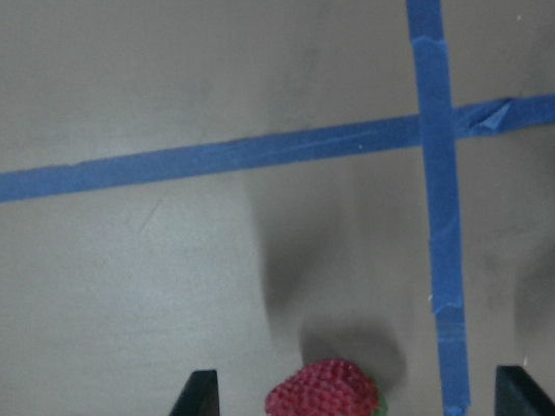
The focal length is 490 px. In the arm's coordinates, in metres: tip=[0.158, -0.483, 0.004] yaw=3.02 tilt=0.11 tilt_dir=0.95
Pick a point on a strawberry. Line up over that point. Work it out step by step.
Strawberry: pixel (329, 407)
Where the gripper would land: (354, 382)
Offset right in the image ≈ -0.008 m
Offset up in the image ≈ -0.003 m
Image right, in the arm's axes = (cos(yaw), sin(yaw)) = (cos(3.02), sin(3.02)) = (-0.993, 0.121)
Image up, in the arm's axes = (-sin(yaw), cos(yaw)) = (-0.121, -0.993)
Move = offset right * image right + offset up * image up = -0.008 * (-0.993, 0.121) + (-0.003) * (-0.121, -0.993) = (0.008, 0.002) m
Goal = tip + move = (0.158, -0.483) + (0.008, 0.002) = (0.166, -0.481) m
Length of the move = sqrt(0.008^2 + 0.002^2) = 0.008 m
Lined up before the move (within 0.02 m)? 0.008 < 0.02, so yes
